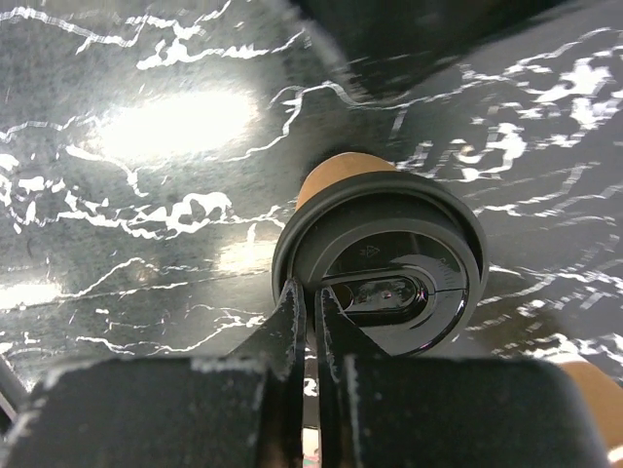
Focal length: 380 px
| depth offset the spot at x=97, y=47 relative to the black lid at pixel x=389, y=283 | 5.5 cm. |
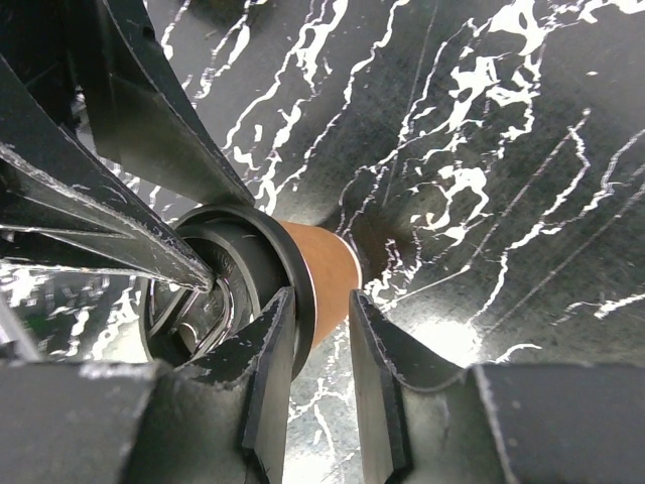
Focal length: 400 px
| depth offset the spot at x=424, y=57 relative to the spot at x=616, y=288 | 3.2 cm. |
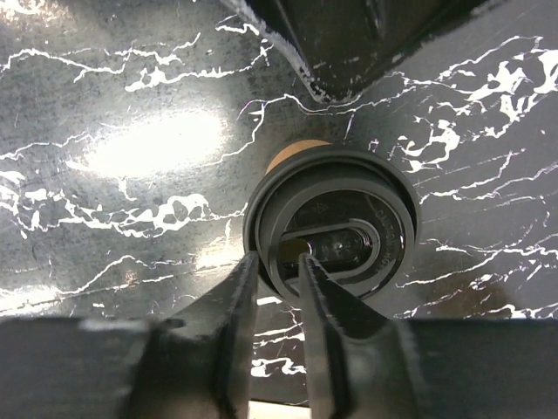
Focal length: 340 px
| depth offset the spot at x=159, y=206 relative to the black plastic lid at pixel x=336, y=229 | 9.5 cm. |
